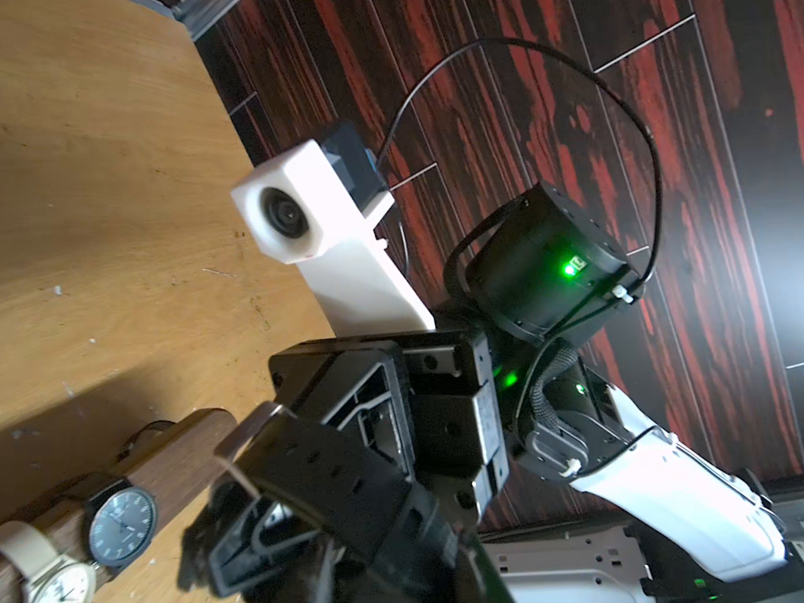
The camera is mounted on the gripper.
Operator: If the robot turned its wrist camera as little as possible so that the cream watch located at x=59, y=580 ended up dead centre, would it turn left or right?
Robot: left
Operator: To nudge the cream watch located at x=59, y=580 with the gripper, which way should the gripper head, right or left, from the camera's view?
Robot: left
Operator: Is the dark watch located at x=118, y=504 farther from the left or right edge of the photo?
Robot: right
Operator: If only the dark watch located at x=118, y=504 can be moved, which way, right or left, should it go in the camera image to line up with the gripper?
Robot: right
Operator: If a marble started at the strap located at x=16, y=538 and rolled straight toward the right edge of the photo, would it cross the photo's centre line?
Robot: yes
